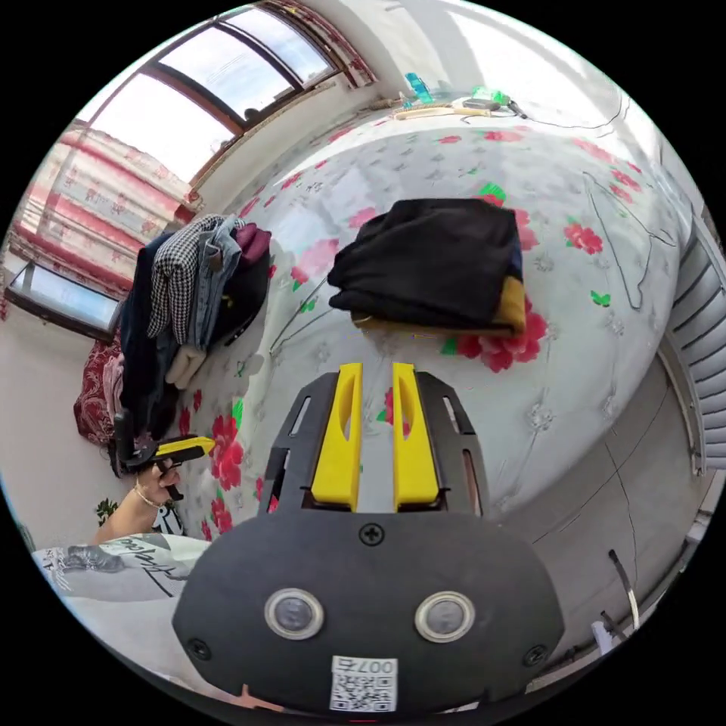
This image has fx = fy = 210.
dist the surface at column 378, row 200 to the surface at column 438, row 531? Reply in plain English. The surface at column 438, row 531 lies at a distance from the surface at column 378, row 200 of about 60.0cm.
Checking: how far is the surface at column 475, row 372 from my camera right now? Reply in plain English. Measured from the camera, the surface at column 475, row 372 is 25.3cm away.
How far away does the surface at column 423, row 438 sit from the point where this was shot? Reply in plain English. The scene depth at the surface at column 423, row 438 is 7.5cm.
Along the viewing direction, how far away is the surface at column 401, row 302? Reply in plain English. The camera is separated from the surface at column 401, row 302 by 27.0cm.
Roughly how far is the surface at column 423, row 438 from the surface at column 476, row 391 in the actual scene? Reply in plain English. The distance from the surface at column 423, row 438 to the surface at column 476, row 391 is 21.0cm.
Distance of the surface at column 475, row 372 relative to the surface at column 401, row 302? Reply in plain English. The surface at column 401, row 302 and the surface at column 475, row 372 are 13.4cm apart.
